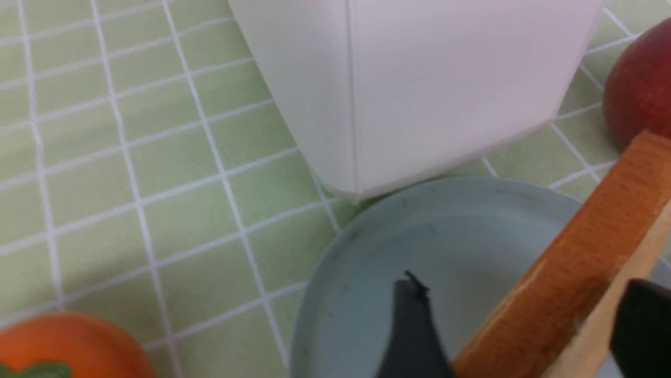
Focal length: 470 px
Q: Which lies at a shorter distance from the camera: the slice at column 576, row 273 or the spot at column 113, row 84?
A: The slice at column 576, row 273 is closest.
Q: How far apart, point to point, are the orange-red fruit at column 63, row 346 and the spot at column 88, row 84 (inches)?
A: 7.8 inches
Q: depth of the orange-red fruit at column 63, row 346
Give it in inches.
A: I'd estimate 7.0 inches.
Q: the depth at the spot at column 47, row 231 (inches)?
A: Approximately 10.2 inches.
